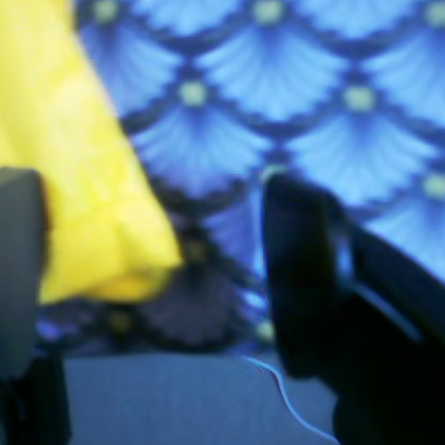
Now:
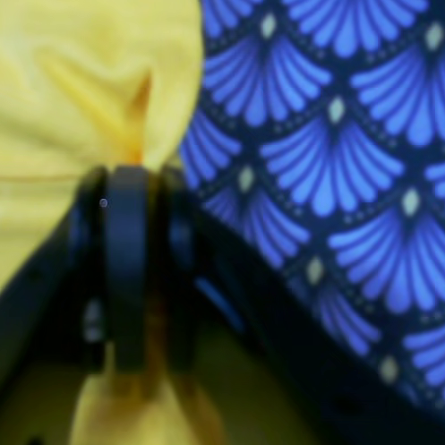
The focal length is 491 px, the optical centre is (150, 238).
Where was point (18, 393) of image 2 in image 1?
on the gripper
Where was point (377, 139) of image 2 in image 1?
out of view
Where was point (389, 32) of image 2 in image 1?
out of view
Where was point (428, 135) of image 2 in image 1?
out of view
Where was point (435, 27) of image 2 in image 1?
out of view
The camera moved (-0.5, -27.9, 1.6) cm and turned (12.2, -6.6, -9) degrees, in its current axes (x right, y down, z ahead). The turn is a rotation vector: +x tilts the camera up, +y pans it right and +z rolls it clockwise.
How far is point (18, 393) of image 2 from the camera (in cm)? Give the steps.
Same point in image 1: it moves with the camera, so can't triangulate
Estimated depth: about 6.5 cm
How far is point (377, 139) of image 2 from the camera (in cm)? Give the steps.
Same point in image 1: out of view, so can't triangulate
Estimated depth: about 12.0 cm
